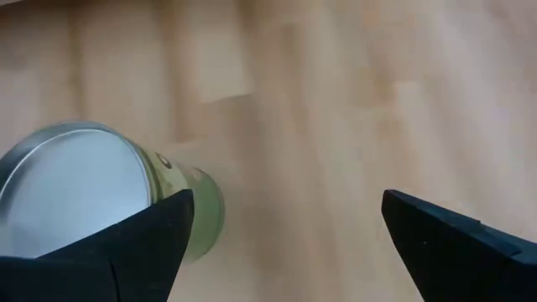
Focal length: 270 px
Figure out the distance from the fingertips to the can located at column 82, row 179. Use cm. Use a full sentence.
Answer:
The distance from the fingertips to the can located at column 82, row 179 is 8.1 centimeters.
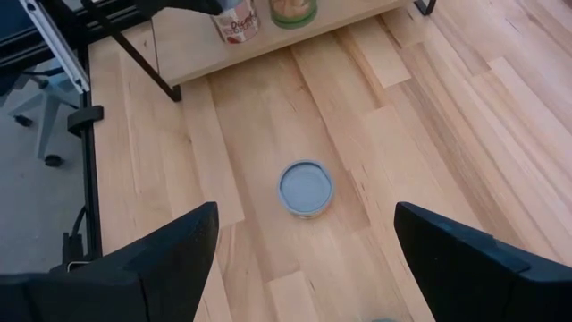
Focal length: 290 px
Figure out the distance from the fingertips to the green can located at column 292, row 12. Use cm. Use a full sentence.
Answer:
The distance from the fingertips to the green can located at column 292, row 12 is 34.1 centimeters.
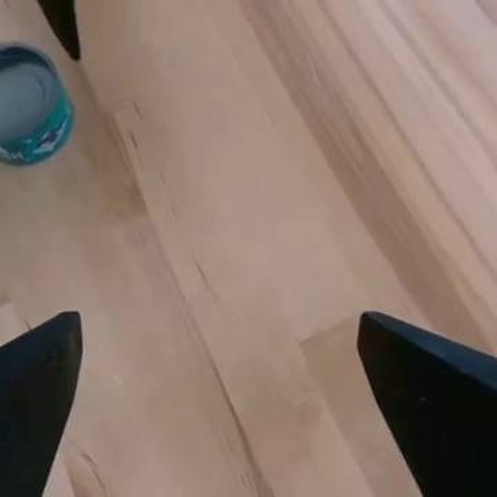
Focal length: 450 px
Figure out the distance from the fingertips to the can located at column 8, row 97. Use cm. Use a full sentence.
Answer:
The distance from the fingertips to the can located at column 8, row 97 is 21.4 centimeters.
